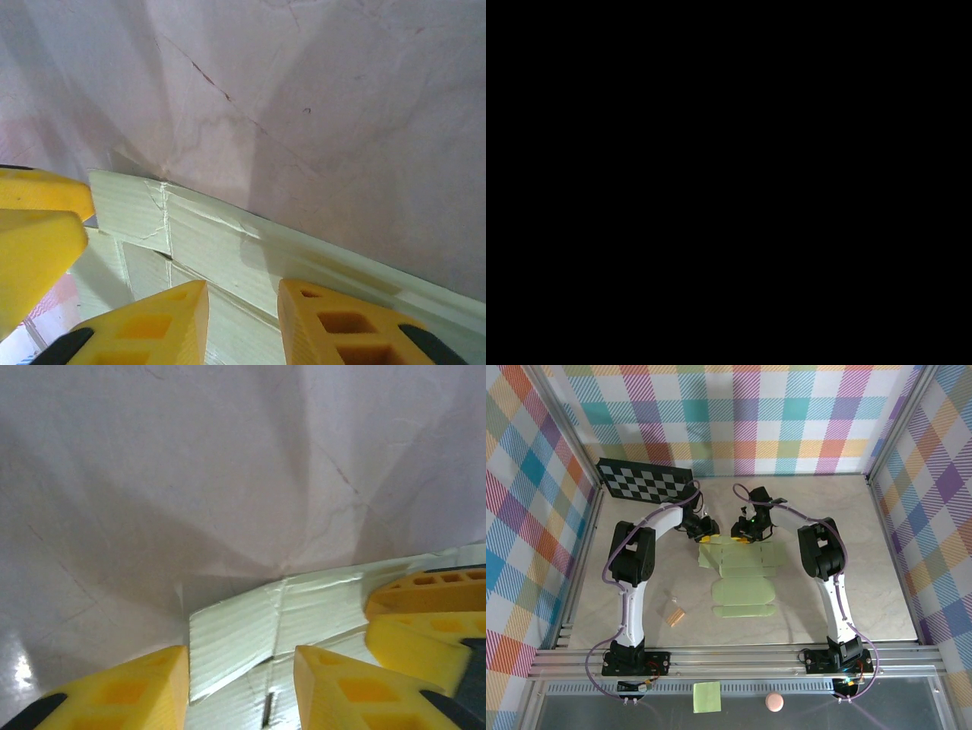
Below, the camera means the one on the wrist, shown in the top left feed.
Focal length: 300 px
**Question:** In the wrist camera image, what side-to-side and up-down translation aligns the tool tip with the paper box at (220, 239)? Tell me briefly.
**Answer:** You'd go 0.3 inches to the left and 0.4 inches up.

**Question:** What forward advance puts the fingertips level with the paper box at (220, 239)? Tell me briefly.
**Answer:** About 0.6 inches along the axis.

